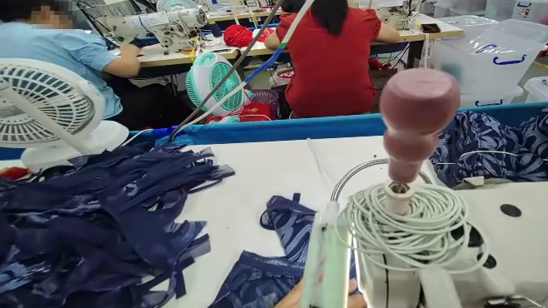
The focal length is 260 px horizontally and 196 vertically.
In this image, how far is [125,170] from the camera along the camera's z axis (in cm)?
53.3

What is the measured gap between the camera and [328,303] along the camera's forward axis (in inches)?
6.52

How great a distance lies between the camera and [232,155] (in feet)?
1.860

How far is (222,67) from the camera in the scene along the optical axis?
114.7cm

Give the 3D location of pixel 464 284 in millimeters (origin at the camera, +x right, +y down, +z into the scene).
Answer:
(101, 91, 139)

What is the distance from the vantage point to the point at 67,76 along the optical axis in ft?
1.831

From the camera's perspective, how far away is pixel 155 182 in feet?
1.634

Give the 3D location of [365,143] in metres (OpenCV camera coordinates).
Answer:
(0.191, -0.029, 0.526)

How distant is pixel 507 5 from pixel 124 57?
11.766ft

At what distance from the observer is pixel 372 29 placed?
813mm

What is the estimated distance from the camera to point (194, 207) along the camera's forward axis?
48.1 cm

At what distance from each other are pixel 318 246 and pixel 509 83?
1734mm

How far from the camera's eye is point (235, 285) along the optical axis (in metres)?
0.350

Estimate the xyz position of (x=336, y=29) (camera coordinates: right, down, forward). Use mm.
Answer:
(206, -554, 785)

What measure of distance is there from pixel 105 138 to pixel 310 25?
2.455ft
